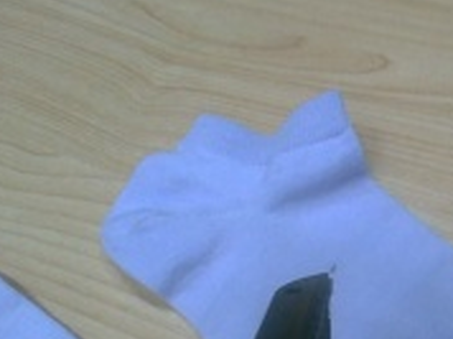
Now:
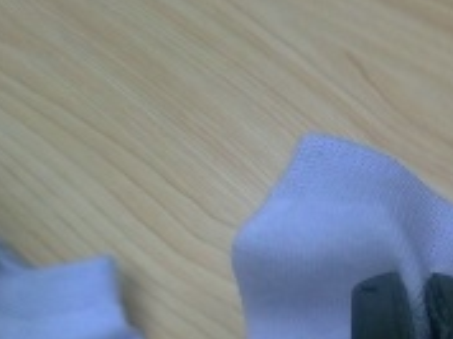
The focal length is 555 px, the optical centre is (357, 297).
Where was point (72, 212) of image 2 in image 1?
out of view
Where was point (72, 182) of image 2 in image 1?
out of view
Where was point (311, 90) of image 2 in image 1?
[104, 36]
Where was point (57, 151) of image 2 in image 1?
out of view
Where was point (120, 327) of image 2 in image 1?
out of view
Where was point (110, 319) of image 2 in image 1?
out of view
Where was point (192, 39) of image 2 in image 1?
out of view
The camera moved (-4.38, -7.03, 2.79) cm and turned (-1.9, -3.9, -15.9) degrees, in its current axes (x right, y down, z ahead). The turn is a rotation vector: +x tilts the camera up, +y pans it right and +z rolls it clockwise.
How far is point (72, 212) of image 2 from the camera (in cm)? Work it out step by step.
Match in image 1: out of view, so can't triangulate
Depth by eye ≈ 20.9 cm
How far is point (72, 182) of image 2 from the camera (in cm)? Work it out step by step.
Match in image 1: out of view, so can't triangulate
Depth by eye ≈ 21.6 cm
